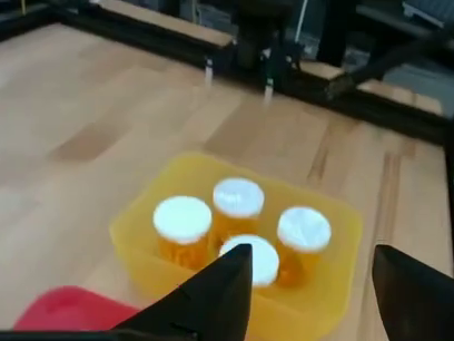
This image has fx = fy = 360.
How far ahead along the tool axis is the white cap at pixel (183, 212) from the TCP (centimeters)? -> About 17.7 centimeters along the axis.
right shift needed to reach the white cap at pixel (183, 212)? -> no
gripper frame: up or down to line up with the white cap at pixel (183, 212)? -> You'd move down.
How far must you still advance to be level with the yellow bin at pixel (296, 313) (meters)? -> 0.112 meters more.
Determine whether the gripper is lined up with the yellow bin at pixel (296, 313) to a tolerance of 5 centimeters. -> no
